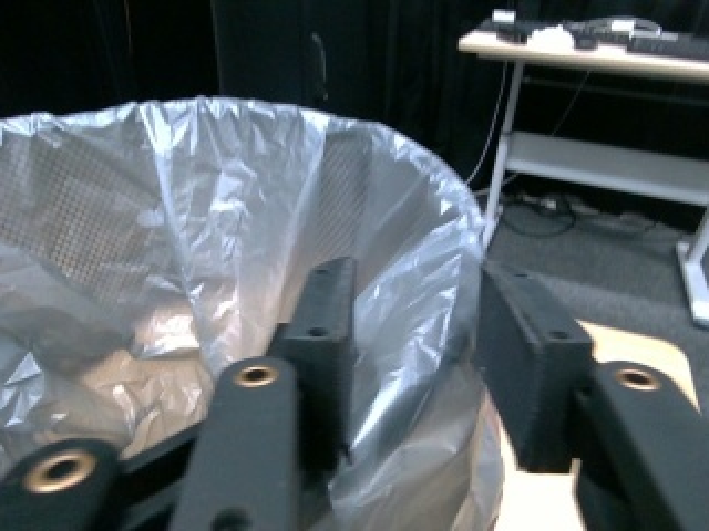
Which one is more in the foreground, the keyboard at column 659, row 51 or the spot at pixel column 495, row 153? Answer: The keyboard at column 659, row 51 is closer to the camera.
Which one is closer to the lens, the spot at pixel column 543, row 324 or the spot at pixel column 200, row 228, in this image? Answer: The spot at pixel column 543, row 324, it seems.
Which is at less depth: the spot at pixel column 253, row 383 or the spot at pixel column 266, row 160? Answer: The spot at pixel column 253, row 383 is closer.
